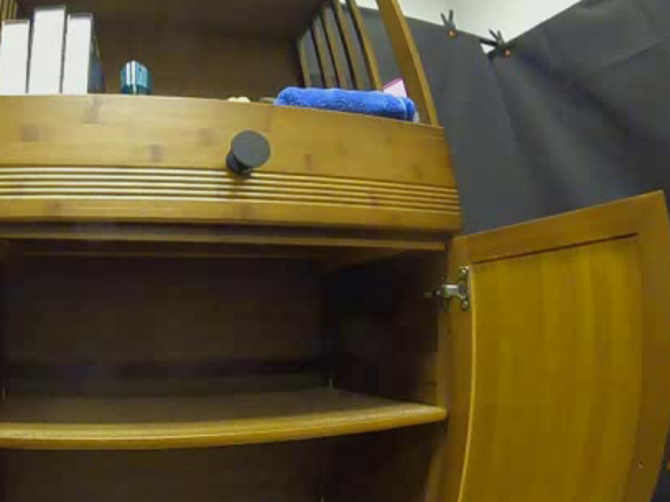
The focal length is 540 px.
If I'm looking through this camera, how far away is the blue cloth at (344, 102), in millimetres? 641 mm
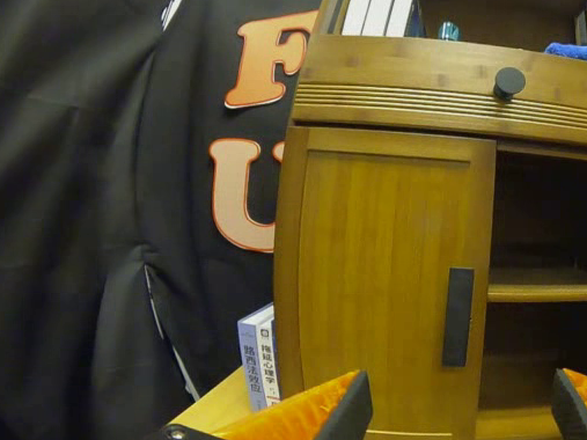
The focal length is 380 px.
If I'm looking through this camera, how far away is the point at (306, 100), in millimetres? 483 mm
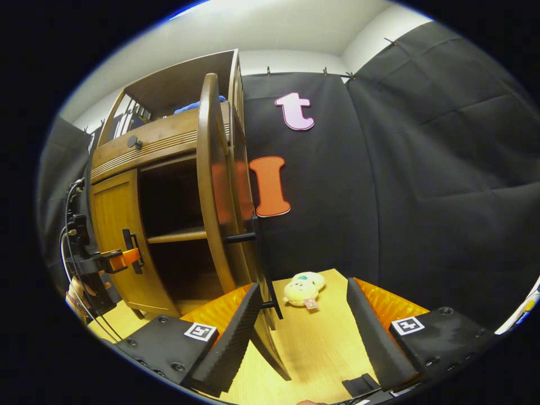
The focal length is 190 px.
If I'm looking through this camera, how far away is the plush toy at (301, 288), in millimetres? 597 mm
